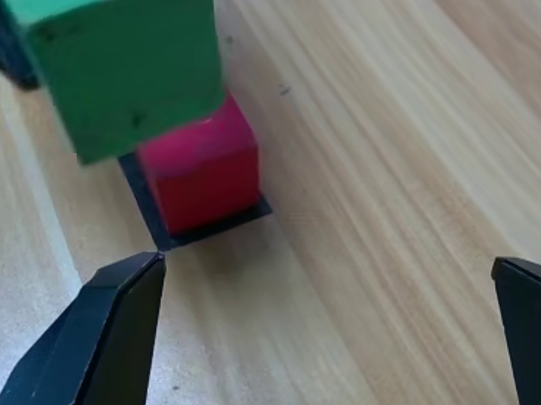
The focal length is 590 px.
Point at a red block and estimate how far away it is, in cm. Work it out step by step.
Position in the image: (198, 167)
Endpoints: (151, 188), (255, 144)
Size in pixels = sqrt((255 - 151)^2 + (188 - 144)^2) = 113 px
Physical size ≈ 4.0 cm
Distance = focal length * physical size / size in pixels = 590 * 4.0 / 113 = 20.9 cm
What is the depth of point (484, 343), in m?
0.216
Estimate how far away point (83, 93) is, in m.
0.127
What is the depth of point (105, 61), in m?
0.124
